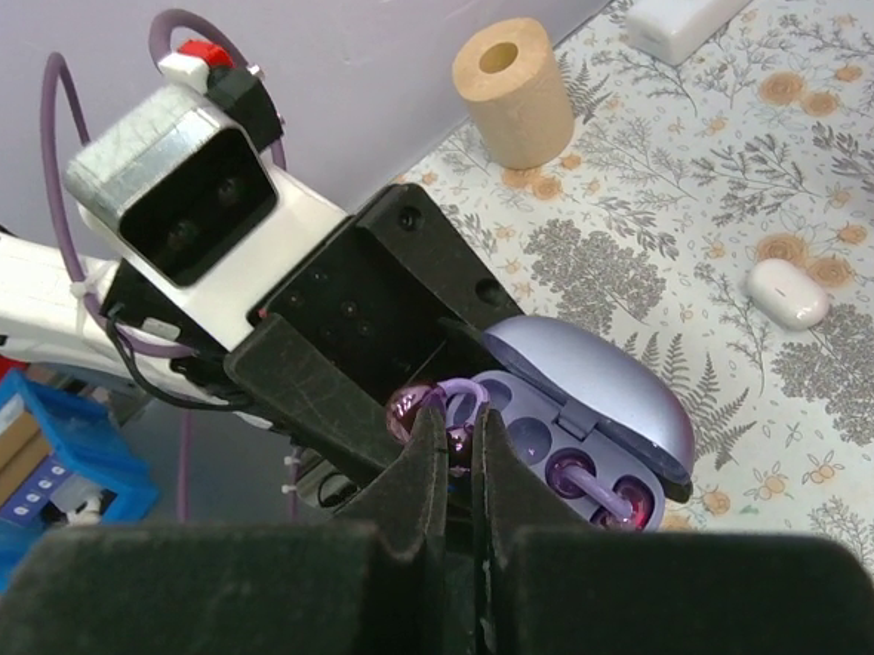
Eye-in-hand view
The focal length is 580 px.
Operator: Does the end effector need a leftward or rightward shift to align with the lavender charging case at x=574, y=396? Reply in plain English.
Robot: To center on the lavender charging case, the arm must translate right.
